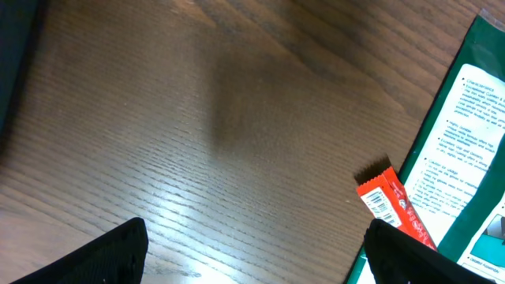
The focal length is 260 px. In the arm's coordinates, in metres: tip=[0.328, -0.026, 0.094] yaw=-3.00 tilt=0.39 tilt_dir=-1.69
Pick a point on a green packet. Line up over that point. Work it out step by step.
Green packet: pixel (451, 176)
Going straight down, the gripper lands at: (239, 175)
Offset right in the picture ≈ 0.163 m
Offset up in the picture ≈ 0.000 m
Picture right, in the arm's axes = (cos(yaw), sin(yaw)) = (cos(-3.00), sin(-3.00)) = (-0.990, -0.141)
Picture up, in the arm's axes = (-sin(yaw), cos(yaw)) = (0.141, -0.990)
Move = offset right × picture right + offset up × picture up = 0.163 × (-0.990, -0.141) + 0.000 × (0.141, -0.990) = (-0.161, -0.023) m
Goal = tip + move = (0.328, -0.026) + (-0.161, -0.023) = (0.167, -0.049) m
Distance to move = √((-0.161)² + (-0.023)²) = 0.163 m
Lined up already (within 0.02 m)? 0.163 ≥ 0.02, so no
